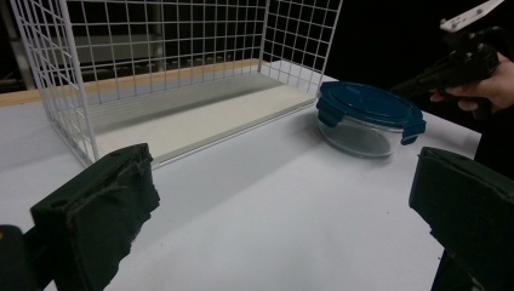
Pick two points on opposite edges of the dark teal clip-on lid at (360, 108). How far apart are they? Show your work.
Real span ~ 15.4 cm
Opposite edges: (319, 98), (425, 124)
Apparent span = sqrt((425 - 319)**2 + (124 - 98)**2) = 109 px
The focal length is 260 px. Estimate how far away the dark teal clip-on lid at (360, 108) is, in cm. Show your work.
Distance from the camera = focal length * real span / apparent span = 260 * 15.4 / 109 = 36.7 cm
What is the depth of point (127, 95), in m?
0.430
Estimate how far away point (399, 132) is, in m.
0.350
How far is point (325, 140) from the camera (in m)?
0.407
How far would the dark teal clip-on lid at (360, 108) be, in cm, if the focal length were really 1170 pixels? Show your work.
Distance from the camera = focal length * real span / apparent span = 1170 * 15.4 / 109 = 165.3 cm
